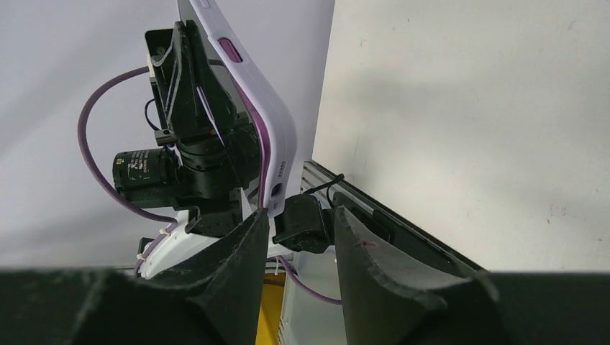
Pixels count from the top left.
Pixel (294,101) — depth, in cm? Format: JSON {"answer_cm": 76.9}
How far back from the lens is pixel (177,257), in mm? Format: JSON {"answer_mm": 382}
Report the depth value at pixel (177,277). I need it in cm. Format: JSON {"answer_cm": 6.8}
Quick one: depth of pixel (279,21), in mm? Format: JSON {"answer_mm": 706}
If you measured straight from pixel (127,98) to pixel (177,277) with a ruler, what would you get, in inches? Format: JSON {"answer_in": 27.5}
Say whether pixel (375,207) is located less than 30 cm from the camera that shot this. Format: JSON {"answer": false}
